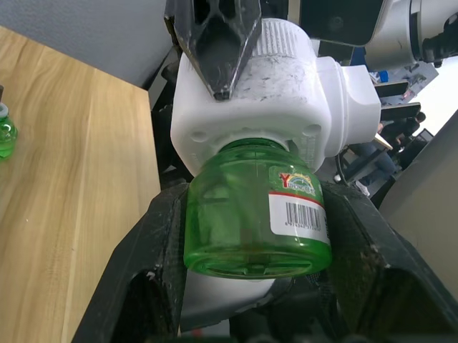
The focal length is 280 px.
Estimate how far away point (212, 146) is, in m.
0.096
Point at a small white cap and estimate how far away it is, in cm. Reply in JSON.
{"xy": [3, 110], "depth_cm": 25.3}
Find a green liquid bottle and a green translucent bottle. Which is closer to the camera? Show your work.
Green liquid bottle: pixel (8, 131), depth ≈ 26.6 cm
Green translucent bottle: pixel (256, 225), depth ≈ 6.5 cm
Depths: 6.5 < 26.6
Closer to the camera: green translucent bottle
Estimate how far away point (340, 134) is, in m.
0.100
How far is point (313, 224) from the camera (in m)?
0.071
